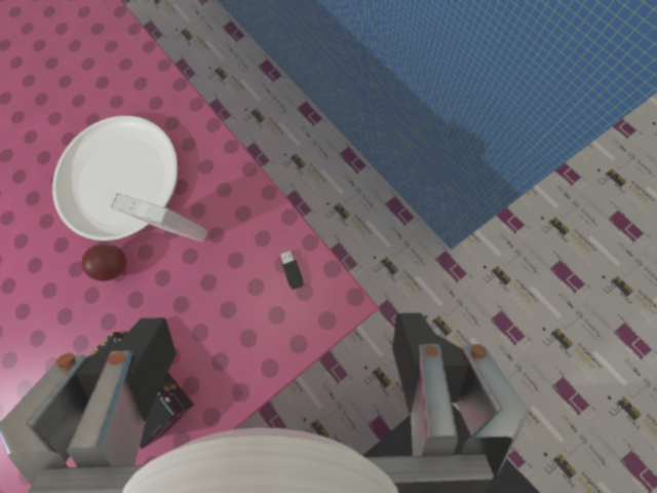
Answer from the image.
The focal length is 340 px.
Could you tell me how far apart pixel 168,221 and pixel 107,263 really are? roughly 105 mm
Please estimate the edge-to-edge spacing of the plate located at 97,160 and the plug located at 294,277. roughly 149 mm
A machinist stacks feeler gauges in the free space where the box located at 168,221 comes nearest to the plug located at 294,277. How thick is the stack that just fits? roughly 94 mm
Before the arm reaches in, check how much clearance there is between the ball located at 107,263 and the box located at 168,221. roughly 45 mm
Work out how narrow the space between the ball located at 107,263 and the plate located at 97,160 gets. roughly 7 mm
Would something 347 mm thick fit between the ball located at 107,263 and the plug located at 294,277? nope
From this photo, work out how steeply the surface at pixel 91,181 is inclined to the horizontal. roughly 0°
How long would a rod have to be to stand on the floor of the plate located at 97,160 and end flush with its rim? roughly 13 mm
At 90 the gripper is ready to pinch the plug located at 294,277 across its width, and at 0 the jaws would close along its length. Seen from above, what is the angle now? roughly 72°
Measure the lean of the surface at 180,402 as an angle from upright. roughly 0°
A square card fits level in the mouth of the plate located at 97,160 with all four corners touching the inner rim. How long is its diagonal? roughly 152 mm
